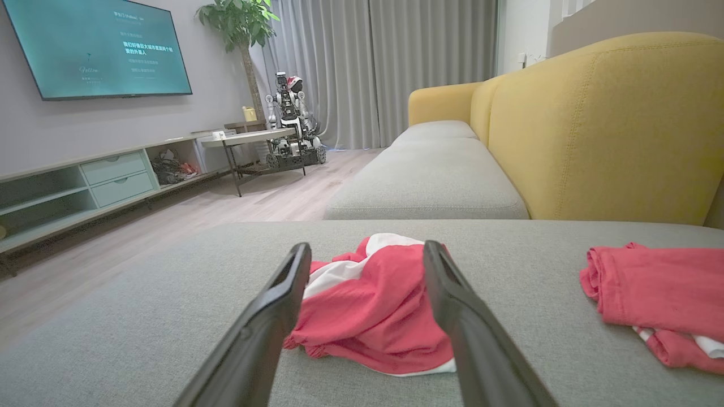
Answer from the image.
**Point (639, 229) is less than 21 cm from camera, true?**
no

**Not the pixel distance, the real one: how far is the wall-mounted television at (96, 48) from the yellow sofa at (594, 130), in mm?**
Best guess: 2959 mm.

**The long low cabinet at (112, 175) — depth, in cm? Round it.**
It's 187 cm away.

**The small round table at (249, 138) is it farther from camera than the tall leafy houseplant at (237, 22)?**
no

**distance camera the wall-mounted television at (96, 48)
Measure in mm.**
1955 mm or so.

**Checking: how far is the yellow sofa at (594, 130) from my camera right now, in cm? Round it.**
It's about 52 cm away.

